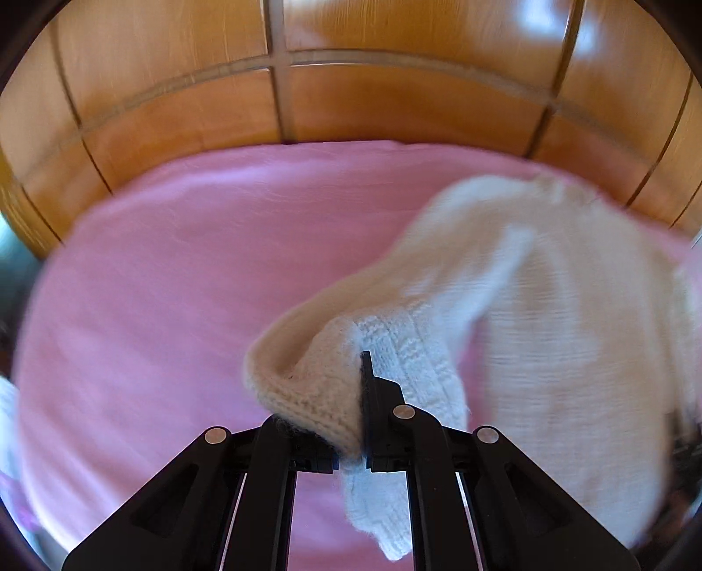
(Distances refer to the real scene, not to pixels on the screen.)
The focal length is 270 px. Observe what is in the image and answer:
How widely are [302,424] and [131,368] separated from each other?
7.49 inches

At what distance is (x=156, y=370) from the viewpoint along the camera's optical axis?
16.6cm

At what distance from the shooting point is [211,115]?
0.269m

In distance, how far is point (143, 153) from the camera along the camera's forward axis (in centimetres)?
27.9

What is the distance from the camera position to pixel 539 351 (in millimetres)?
173

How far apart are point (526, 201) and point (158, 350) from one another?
1.270ft

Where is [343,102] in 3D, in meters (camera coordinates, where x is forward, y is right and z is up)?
(0.285, -0.015, 0.249)

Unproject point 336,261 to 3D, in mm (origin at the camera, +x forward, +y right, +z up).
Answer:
(214, -15, 28)

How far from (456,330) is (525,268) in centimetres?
9.7

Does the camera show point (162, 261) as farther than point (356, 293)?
Yes

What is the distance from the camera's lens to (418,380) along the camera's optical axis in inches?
5.58

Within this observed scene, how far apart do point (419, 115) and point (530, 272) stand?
0.839 ft

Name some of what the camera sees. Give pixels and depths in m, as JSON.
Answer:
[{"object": "sweater", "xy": [549, 299], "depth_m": 0.191}]

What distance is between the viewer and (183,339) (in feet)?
0.584

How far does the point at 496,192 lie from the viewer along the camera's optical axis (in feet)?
0.801

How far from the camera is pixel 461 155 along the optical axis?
301 mm

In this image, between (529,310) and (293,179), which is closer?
(529,310)

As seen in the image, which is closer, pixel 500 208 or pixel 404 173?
pixel 500 208
